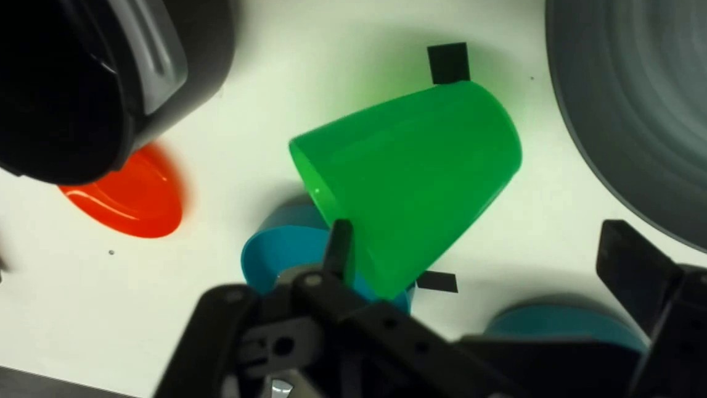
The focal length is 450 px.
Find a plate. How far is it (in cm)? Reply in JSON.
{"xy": [699, 108], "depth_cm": 19.3}
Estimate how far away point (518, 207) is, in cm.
25.1
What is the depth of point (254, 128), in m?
0.260
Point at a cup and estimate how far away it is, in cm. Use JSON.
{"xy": [416, 170], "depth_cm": 16.3}
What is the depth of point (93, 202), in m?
0.318
